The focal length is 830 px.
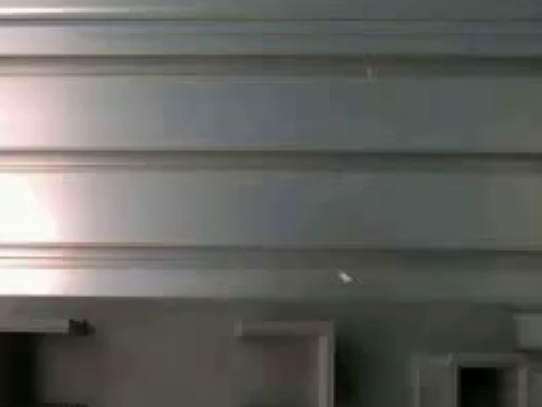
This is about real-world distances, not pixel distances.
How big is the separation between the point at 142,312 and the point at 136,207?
4.3 cm

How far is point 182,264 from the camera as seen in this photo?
1.092 ft

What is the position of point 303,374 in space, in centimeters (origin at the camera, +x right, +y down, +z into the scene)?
(1.2, 6.7, 32.3)

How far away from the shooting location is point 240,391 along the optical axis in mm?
320

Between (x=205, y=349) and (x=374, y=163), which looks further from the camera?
(x=374, y=163)

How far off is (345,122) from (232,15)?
0.209 feet

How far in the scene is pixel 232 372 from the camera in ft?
1.052

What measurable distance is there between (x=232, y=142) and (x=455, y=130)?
89 millimetres

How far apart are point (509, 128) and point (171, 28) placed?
0.142m

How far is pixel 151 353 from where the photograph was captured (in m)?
0.319

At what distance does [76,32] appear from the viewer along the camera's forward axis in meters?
0.345

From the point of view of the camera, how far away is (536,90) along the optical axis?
13.92 inches

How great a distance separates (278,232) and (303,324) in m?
0.057

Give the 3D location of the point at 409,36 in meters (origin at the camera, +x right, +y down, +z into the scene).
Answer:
(0.055, -0.066, 0.354)

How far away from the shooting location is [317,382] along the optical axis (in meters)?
0.293

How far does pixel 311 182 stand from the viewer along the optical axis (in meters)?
0.342

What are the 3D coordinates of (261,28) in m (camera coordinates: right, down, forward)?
(-0.005, -0.071, 0.350)

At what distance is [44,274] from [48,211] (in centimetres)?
2.6

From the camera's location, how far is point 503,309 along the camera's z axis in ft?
1.101
